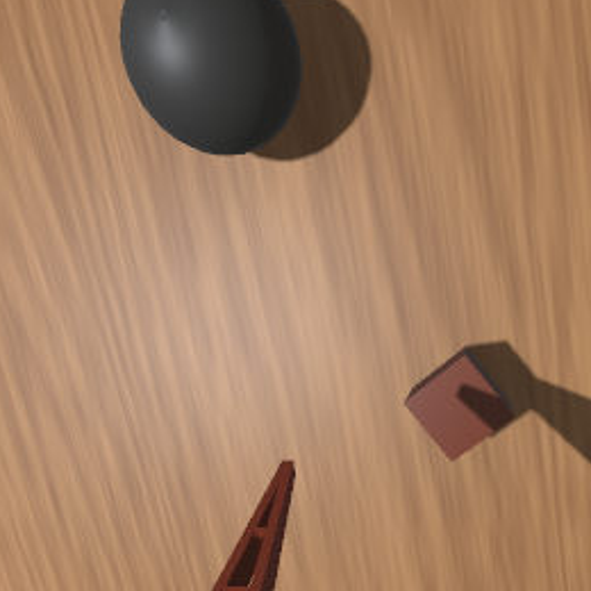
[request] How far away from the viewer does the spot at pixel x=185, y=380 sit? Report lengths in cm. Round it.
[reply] About 25 cm.
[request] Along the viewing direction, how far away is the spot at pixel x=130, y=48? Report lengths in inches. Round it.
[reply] About 7 in.
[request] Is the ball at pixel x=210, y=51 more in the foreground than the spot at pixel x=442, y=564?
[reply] Yes.
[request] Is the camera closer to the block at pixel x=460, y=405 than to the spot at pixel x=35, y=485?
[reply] Yes.
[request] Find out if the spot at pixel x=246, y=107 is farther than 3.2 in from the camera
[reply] Yes.
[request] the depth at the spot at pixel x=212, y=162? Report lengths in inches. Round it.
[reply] About 10 in.
